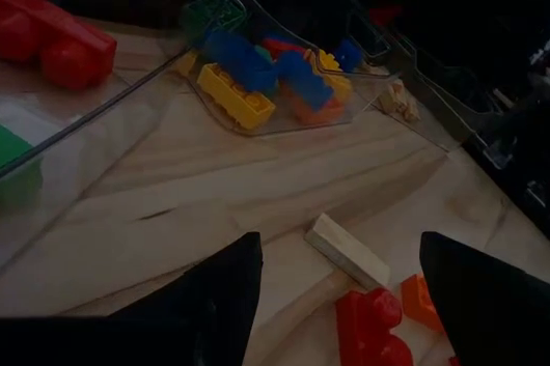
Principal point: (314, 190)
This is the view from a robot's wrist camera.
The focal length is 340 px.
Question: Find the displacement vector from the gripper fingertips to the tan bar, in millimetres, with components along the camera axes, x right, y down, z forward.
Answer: (17, 31, 169)

